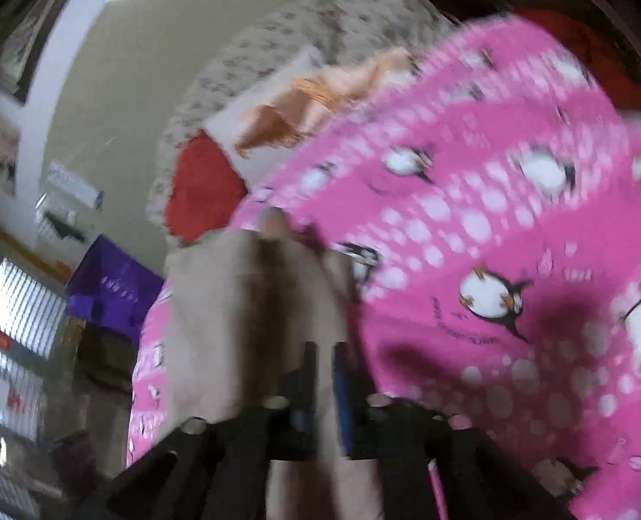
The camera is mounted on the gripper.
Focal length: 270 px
**Question:** How much distance lies between pixel (115, 417) and pixel (232, 106), point to point in meters? Round it.
**Answer:** 2.82 metres

**Question:** How much distance lies between pixel (471, 330) and pixel (366, 133), point to point in meters? Round it.
**Answer:** 0.23 metres

**Question:** How much distance lies between pixel (162, 327) and pixel (471, 86), point to point in meters? Round it.
**Answer:** 0.57 metres

**Question:** Figure out whether pixel (471, 330) or pixel (366, 133) is nearer the camera.
**Answer:** Pixel (471, 330)

